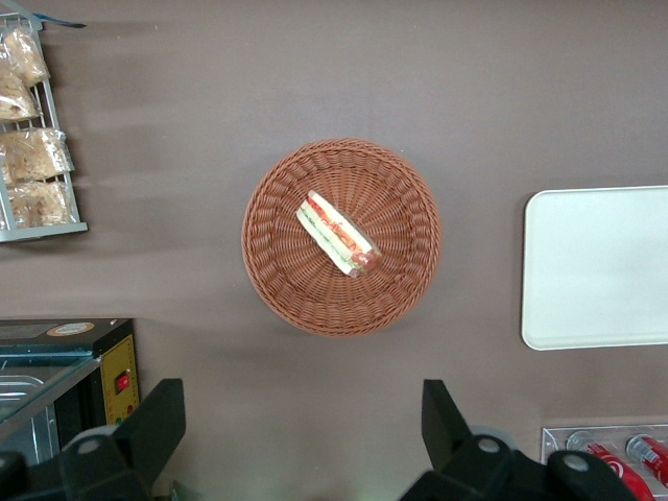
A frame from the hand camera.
### how far behind point <139, 473>, depth-wise, is point <251, 463>? Tell me briefly.
56.9 cm behind.

### how far behind point <103, 367>, depth-wise, is point <187, 356>? Tell me briefly.
9.7 cm behind.

### What distance is point <540, 263> from the camera at? Tell me briefly.
63.4 cm or so.

